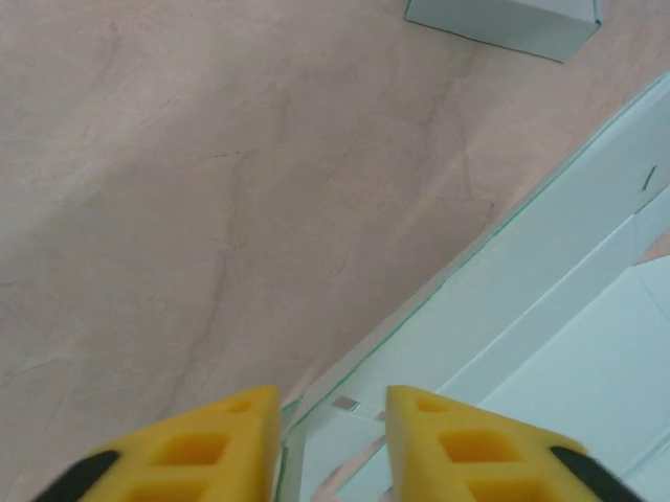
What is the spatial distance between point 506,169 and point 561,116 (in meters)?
0.081

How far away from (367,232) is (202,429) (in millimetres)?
225

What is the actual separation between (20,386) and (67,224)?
0.098 m

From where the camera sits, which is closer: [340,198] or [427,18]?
[340,198]

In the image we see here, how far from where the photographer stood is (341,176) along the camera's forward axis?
0.972 feet

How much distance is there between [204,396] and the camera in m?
0.239

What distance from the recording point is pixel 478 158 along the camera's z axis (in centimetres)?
31.8

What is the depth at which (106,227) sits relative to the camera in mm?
261

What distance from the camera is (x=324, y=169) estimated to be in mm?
296

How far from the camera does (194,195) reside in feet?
0.907

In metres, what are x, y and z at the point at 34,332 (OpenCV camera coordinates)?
(-0.172, 0.046, 0.237)

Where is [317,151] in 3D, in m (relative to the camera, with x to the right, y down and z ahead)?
(-0.008, -0.074, 0.300)

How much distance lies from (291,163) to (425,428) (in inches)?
9.71

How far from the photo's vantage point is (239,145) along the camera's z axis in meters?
0.292

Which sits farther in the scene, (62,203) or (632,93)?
(632,93)

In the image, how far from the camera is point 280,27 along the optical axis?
0.330 meters

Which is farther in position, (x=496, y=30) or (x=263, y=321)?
(x=496, y=30)

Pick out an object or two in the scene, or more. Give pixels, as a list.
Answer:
- paper box [565,314]
